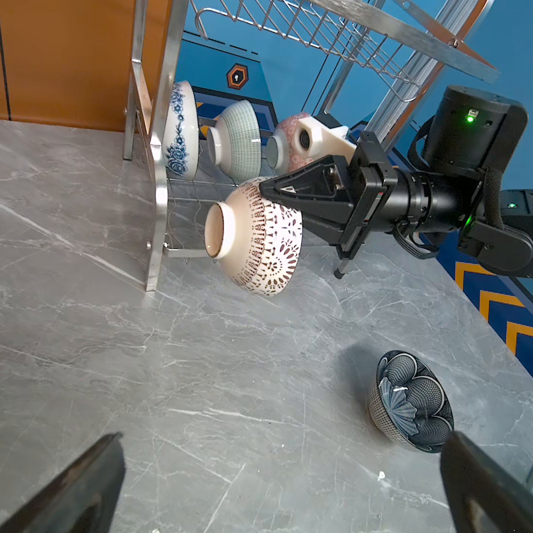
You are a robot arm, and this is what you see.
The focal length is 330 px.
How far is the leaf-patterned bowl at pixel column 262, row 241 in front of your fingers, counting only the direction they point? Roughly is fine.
Roughly 198 millimeters.
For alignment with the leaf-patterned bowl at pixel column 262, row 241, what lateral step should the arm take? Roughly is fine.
Approximately 19 millimeters left.
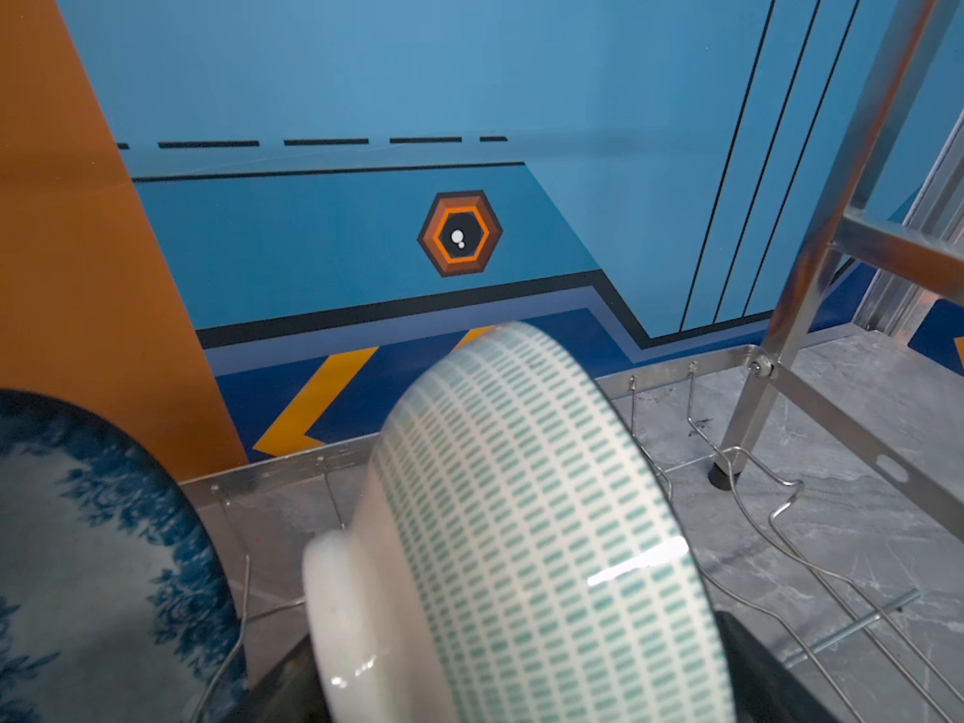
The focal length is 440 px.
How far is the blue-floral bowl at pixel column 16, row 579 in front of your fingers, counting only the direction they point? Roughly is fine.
Roughly 15 millimeters.
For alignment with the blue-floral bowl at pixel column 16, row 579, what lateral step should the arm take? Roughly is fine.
Approximately 127 millimeters left.
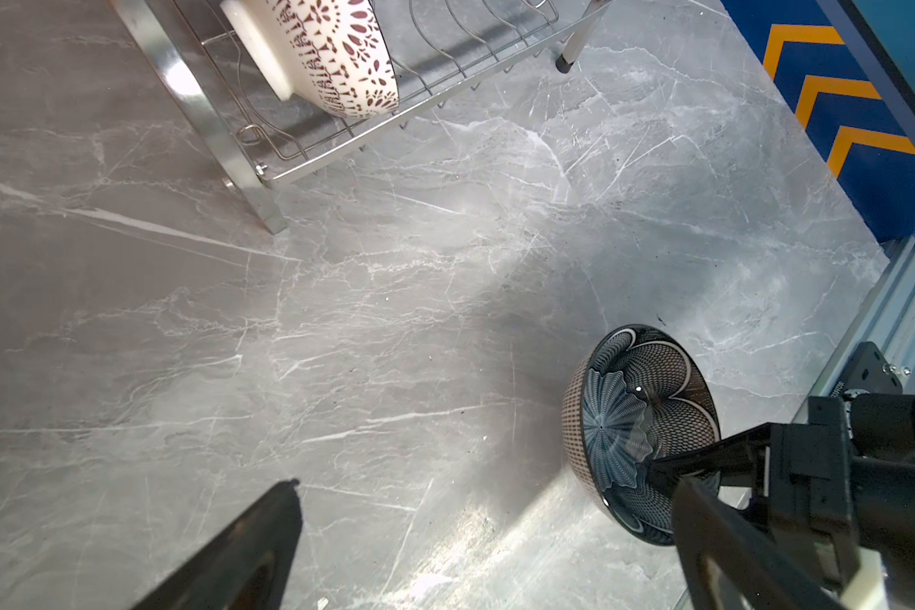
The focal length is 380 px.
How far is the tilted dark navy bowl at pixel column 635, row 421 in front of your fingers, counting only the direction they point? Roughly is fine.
Roughly 137 millimeters.
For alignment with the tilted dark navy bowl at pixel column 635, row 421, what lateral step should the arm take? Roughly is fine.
Approximately 102 millimeters right.
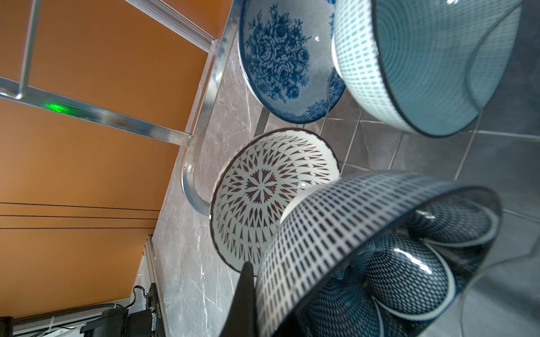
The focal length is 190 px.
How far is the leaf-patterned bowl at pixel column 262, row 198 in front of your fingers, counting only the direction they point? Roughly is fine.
Roughly 89 millimeters.
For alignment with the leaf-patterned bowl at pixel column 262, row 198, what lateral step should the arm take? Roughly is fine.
Approximately 3 millimeters left.
